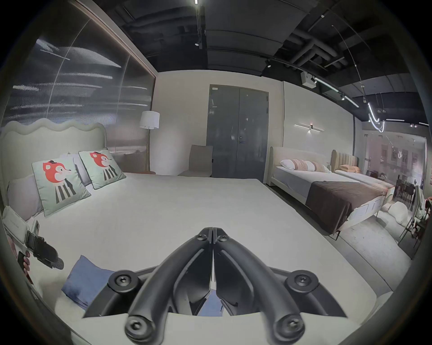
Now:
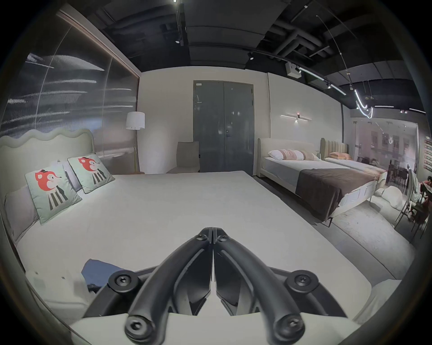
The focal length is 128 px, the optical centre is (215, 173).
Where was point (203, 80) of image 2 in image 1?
[220, 85]
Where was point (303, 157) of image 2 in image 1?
[314, 168]
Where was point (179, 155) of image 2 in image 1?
[192, 158]
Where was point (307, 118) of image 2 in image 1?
[320, 129]
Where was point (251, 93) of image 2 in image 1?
[266, 100]
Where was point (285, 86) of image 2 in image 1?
[300, 95]
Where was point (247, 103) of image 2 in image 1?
[262, 111]
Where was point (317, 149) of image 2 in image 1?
[328, 161]
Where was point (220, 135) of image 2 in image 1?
[233, 140]
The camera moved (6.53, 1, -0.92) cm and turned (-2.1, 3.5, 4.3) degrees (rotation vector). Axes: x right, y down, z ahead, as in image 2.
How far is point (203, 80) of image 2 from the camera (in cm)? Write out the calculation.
Match in image 1: (220, 85)
Lens distortion: too large to triangulate
Depth ≈ 247.0 cm
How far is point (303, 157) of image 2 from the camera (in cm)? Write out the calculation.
Match in image 1: (314, 168)
Lens distortion: too large to triangulate
Depth ≈ 252.4 cm
